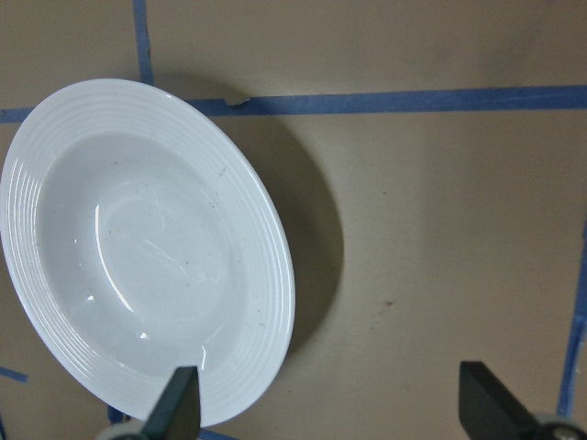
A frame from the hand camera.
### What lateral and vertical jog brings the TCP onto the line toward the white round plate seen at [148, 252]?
Left 4.4 inches / up 0.8 inches

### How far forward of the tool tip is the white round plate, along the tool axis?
5.2 inches

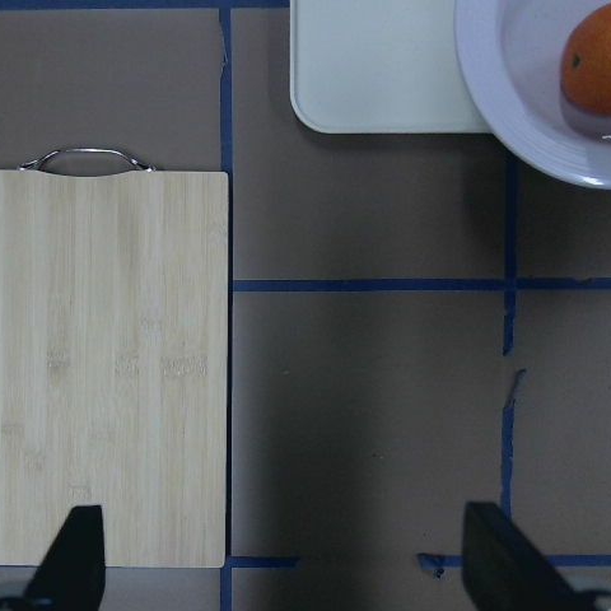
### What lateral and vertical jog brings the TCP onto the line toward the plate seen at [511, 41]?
Right 7.9 inches / up 9.0 inches

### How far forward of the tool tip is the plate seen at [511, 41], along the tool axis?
12.9 inches

